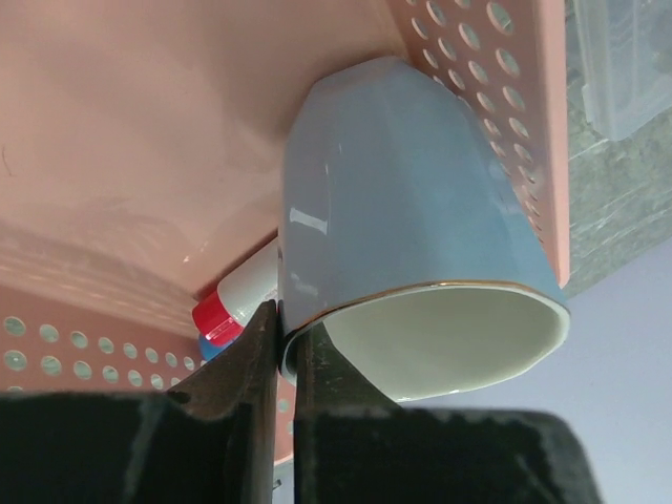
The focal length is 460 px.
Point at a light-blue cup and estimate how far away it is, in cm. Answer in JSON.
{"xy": [415, 267], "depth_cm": 10.2}
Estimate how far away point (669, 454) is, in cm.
53.5
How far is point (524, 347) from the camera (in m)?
0.144
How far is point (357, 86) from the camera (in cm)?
15.0
